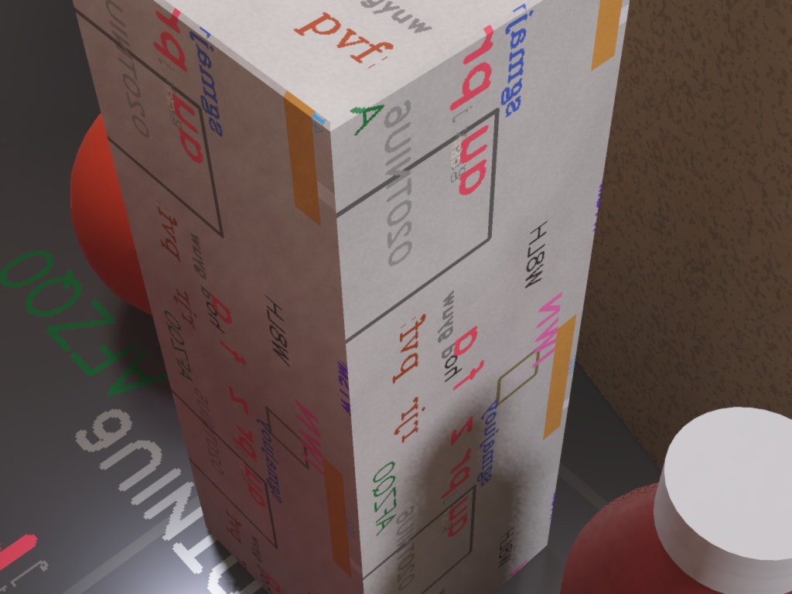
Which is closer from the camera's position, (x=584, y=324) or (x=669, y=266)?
(x=669, y=266)

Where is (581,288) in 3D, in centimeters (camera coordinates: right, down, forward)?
(4.1, -0.2, 27.9)

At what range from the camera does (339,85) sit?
18.9 centimetres

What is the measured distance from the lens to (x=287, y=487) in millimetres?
292

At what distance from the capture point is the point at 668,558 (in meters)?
0.220

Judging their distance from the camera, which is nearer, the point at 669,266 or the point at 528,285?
the point at 528,285

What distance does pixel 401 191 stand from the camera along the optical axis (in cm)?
20.5

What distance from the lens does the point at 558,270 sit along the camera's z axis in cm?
26.5

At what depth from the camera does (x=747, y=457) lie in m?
0.214

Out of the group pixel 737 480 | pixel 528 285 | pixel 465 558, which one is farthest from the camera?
pixel 465 558

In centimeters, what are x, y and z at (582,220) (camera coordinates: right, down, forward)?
(3.9, -1.6, 26.0)

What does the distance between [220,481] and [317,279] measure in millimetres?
133

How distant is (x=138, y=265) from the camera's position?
0.379 m

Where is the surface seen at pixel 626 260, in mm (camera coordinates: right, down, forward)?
(65, -10, 354)

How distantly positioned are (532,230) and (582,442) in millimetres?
160

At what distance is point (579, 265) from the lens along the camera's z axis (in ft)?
0.892

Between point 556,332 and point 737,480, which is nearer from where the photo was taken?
point 737,480

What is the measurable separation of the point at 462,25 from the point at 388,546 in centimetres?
13.3

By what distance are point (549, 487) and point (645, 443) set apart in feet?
0.191

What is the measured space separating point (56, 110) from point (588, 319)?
0.236 meters

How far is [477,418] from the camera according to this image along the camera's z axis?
0.280 metres

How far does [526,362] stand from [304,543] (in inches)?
2.86

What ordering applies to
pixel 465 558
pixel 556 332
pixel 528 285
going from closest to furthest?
pixel 528 285, pixel 556 332, pixel 465 558
